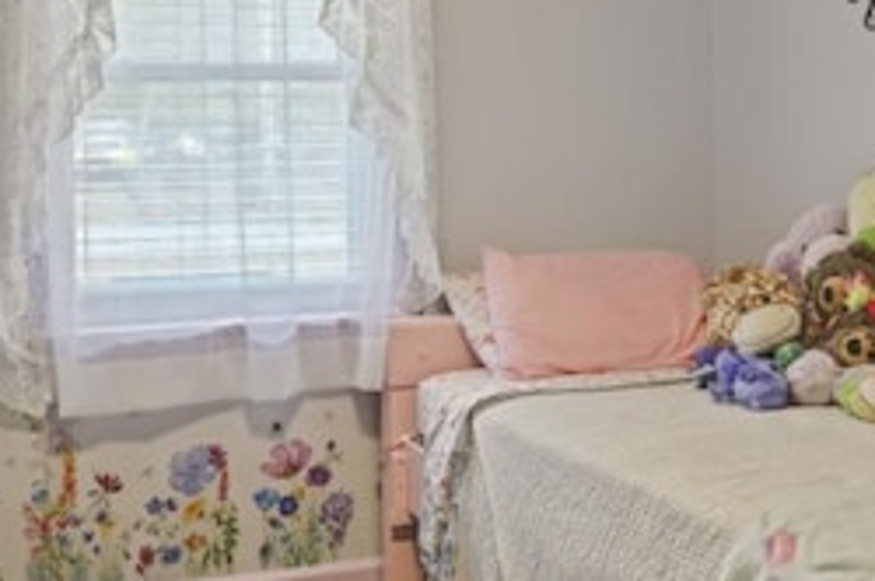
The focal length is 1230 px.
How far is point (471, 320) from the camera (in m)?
3.266
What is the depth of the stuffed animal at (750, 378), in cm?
274.4
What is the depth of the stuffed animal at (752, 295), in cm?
304.5
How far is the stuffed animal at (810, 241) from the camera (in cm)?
316.4
